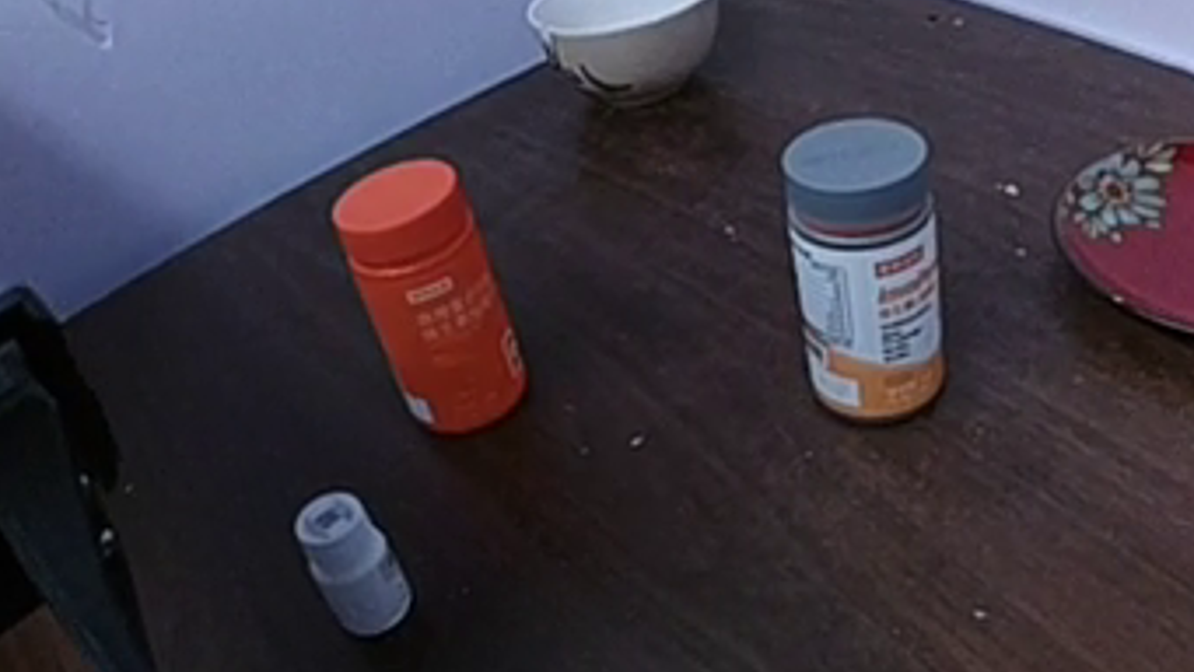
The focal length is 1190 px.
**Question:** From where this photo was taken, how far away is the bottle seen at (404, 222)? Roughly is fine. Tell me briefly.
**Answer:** The bottle seen at (404, 222) is at a depth of 0.43m.

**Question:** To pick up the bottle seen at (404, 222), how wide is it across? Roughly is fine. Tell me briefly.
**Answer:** The span of the bottle seen at (404, 222) from edge to edge is 0.05m.

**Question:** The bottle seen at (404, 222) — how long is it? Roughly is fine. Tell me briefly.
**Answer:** Lengthwise, the bottle seen at (404, 222) comes in at around 0.11m.

